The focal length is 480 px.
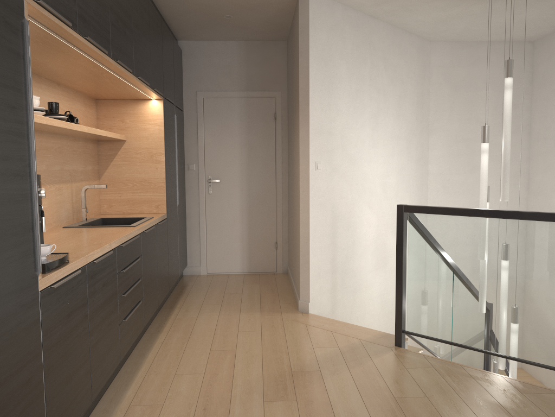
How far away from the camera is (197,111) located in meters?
5.53

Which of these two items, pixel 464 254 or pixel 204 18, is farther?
pixel 204 18

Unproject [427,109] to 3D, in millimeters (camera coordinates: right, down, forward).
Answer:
(1761, -1158, 5626)

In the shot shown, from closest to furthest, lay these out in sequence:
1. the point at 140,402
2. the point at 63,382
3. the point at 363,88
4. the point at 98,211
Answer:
the point at 63,382
the point at 140,402
the point at 98,211
the point at 363,88

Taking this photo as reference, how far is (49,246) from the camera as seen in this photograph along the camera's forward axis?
6.68 ft

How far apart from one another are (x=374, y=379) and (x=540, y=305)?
1043 mm

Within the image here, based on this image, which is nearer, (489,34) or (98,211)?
(98,211)

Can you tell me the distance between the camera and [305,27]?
3985mm

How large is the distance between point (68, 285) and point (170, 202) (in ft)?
8.37

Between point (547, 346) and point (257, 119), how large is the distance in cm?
380

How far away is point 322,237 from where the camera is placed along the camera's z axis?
13.9ft

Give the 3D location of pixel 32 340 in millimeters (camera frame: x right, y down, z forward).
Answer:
(-895, 481, 1758)

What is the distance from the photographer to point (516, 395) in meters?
2.66

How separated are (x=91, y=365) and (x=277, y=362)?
3.99 feet

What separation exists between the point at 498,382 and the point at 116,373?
229 cm

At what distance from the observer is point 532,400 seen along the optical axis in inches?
102

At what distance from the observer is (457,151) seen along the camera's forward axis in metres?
5.71

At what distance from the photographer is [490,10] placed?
176 inches

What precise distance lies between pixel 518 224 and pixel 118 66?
8.41 feet

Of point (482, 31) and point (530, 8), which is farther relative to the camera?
point (482, 31)

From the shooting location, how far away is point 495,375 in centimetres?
291

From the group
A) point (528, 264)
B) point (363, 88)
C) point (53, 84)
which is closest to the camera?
point (528, 264)

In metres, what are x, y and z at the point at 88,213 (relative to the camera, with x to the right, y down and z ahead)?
(-1.59, 0.04, 4.05)
